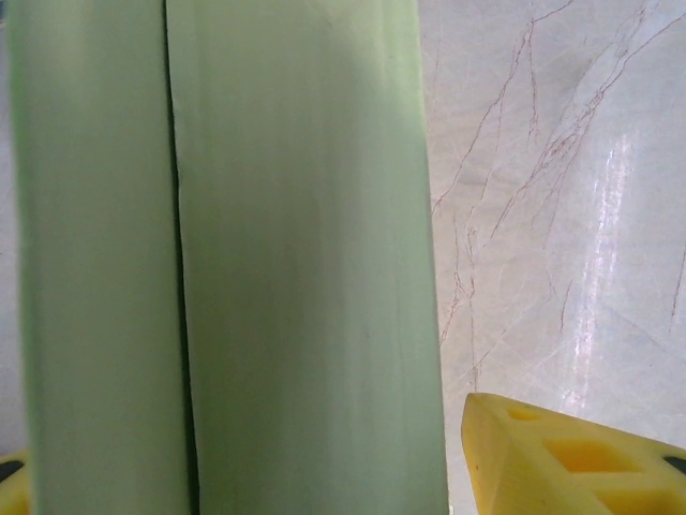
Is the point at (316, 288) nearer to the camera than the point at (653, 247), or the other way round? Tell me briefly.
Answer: The point at (316, 288), it seems.
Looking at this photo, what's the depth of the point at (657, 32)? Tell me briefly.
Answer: Estimated at 155 mm.
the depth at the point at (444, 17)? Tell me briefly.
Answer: 164 mm or so.
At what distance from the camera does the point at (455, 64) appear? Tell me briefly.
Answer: Roughly 163 mm.
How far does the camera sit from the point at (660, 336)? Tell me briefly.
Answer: I'd estimate 154 mm.
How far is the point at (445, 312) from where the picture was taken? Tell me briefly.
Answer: That's 163 mm.
